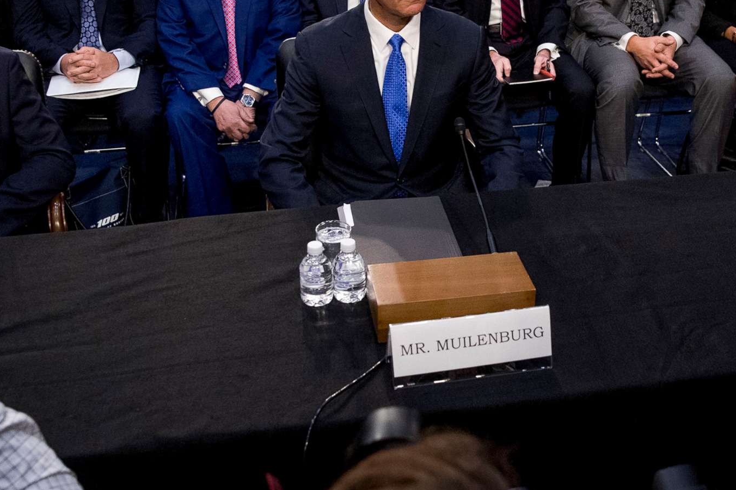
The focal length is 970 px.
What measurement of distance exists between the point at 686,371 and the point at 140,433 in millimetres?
958

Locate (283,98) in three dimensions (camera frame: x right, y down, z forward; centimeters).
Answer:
(-25, -44, 292)

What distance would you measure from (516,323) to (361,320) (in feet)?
1.09

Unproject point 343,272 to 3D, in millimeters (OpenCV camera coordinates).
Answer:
(-47, 56, 1955)

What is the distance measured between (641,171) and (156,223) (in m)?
2.57

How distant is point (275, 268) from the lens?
210cm

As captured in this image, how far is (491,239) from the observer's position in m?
2.13

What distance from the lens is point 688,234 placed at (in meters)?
2.17

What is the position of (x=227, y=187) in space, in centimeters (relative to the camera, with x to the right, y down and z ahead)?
(-54, -22, 377)

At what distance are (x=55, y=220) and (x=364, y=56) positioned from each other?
41.0 inches

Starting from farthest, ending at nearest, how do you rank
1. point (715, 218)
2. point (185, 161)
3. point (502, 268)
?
point (185, 161), point (715, 218), point (502, 268)

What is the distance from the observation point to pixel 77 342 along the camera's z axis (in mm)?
1875

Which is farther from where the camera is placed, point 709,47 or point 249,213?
point 709,47

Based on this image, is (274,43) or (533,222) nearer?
(533,222)

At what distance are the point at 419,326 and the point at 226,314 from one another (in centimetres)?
46

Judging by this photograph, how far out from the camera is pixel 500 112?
2.92 metres

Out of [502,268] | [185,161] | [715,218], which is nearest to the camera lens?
[502,268]

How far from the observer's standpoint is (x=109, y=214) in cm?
397

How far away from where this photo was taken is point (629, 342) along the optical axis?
5.95 feet

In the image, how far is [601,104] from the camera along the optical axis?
3752 millimetres

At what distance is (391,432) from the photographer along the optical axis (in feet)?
3.76

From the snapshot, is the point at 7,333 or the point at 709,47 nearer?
the point at 7,333

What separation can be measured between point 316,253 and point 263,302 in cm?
14
